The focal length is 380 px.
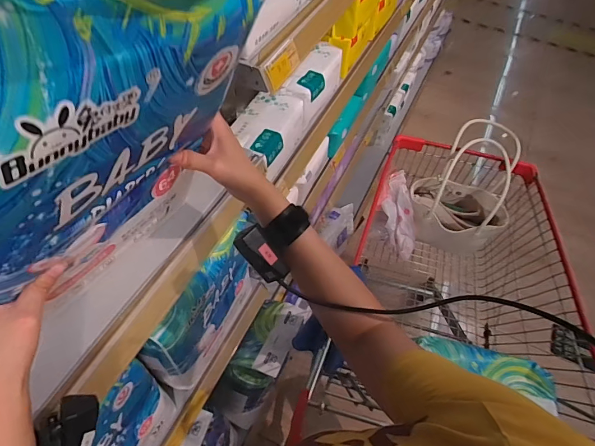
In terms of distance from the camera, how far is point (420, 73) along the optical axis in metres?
2.067

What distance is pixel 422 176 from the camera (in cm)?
111.8

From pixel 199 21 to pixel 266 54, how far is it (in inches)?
12.36

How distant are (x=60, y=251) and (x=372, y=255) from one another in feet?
3.350

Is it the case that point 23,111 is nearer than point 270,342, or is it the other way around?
point 23,111

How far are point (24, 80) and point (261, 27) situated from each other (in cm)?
40.7

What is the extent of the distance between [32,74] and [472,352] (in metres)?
0.773

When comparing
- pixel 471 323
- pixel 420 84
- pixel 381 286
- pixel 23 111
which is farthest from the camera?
pixel 420 84

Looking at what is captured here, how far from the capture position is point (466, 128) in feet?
3.456

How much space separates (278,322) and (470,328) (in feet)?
1.868

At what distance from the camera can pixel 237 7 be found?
251 mm

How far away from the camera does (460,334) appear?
1152 mm

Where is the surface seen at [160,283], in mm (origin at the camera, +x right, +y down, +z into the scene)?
(-177, 78, 494)

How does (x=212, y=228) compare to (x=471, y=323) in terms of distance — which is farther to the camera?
(x=471, y=323)

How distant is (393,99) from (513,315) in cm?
119.0

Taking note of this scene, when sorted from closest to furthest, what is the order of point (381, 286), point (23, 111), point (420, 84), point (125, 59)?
point (23, 111), point (125, 59), point (381, 286), point (420, 84)

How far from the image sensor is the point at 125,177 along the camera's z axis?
0.981ft

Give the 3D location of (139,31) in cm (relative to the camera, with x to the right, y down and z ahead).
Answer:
(-8.4, -10.2, 20.3)

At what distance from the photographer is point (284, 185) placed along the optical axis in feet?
2.633

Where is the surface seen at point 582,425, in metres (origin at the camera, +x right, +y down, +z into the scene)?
(0.528, 0.376, 0.709)

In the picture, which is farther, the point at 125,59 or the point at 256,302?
the point at 256,302

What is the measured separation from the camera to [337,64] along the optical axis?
0.894 metres

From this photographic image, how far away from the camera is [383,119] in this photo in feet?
5.805
